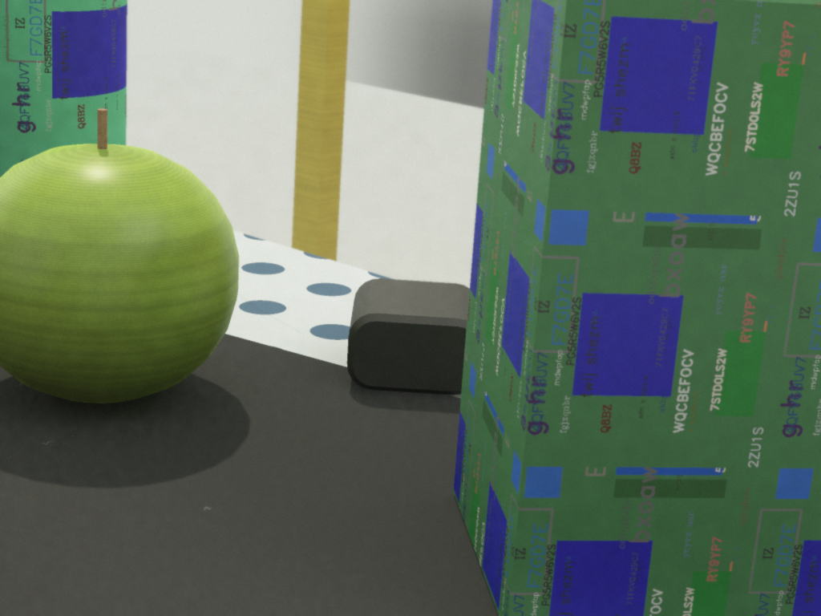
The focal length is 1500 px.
Quick check: how far is the charger at pixel 408,336 from the point at 494,411 in mm? A rough figure will do.
107 mm
Estimate the camera's range to the point at 35,196. [mm] A rough figure will do.
372 mm
Can you tell how far the point at 794,200 is from the camera in mm? A rough figure will do.
277 mm
